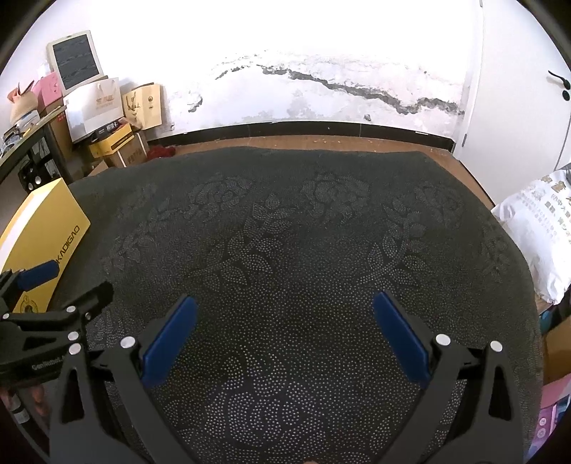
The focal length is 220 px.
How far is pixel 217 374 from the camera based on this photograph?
14.0cm

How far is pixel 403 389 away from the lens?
119 mm

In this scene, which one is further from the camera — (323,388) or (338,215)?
(338,215)

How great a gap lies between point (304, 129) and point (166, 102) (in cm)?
106.6

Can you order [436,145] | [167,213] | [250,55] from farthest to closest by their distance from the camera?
[436,145] > [250,55] > [167,213]

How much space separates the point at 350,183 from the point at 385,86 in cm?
133.2

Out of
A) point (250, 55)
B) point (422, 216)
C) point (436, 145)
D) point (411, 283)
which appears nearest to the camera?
point (411, 283)

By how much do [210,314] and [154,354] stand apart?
0.118 meters

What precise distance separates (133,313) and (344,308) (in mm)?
206

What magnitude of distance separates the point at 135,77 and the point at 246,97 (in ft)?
3.107

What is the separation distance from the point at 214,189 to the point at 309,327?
0.227 meters

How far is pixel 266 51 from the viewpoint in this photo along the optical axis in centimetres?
100.4

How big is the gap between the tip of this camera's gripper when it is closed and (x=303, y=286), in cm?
6.4

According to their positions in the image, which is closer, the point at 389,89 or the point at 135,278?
the point at 135,278

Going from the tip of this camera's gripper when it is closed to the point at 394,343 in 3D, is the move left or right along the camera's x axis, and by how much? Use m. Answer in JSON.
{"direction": "right", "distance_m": 0.048}

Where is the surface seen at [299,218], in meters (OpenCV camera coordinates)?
(0.014, -0.018, 0.249)

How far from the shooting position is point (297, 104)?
1273 millimetres

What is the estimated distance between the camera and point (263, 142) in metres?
1.385

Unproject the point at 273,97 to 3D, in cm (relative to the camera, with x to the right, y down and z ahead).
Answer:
(-8.7, -90.4, 124.6)

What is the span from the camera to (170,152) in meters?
1.356

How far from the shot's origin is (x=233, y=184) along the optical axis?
30.2cm

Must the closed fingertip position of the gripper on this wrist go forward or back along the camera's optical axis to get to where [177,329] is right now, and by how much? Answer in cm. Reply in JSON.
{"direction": "back", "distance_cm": 4.5}

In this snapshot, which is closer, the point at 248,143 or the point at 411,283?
the point at 411,283

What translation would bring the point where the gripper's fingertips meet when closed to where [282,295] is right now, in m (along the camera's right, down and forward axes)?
(-0.005, 0.017, 0.057)

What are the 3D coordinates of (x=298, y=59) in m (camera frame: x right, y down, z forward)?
(0.071, -1.084, 1.040)

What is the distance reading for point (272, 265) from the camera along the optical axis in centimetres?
20.8

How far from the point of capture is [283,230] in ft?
0.779
